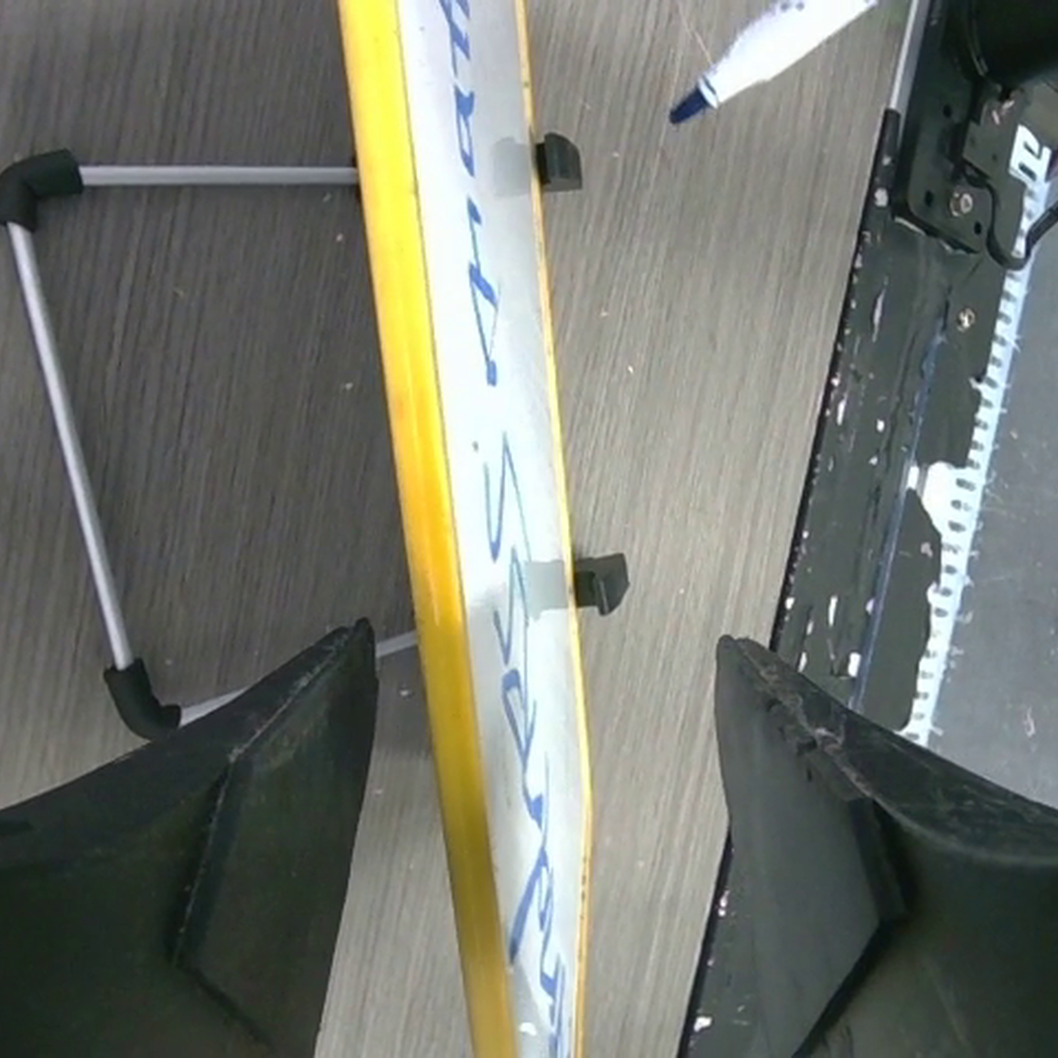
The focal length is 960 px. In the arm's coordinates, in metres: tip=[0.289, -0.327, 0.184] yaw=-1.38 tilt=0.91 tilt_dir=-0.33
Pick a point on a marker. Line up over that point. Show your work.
Marker: pixel (754, 56)
Going straight down, the gripper lands at: (252, 542)
Error right in the image ≈ 0.025 m
Error up in the image ≈ 0.088 m
Image right, in the arm's axes = (cos(yaw), sin(yaw)) = (cos(-1.38), sin(-1.38)) = (0.190, -0.982)
Image up, in the arm's axes = (-sin(yaw), cos(yaw)) = (0.982, 0.190)
Move = error right × image right + error up × image up = 0.025 × (0.190, -0.982) + 0.088 × (0.982, 0.190) = (0.091, -0.008) m
New position = tip + move = (0.289, -0.327) + (0.091, -0.008) = (0.380, -0.335) m
Distance to move = √(0.091² + (-0.008)²) = 0.091 m
Already lined up (within 0.02 m)? 0.091 ≥ 0.02, so no
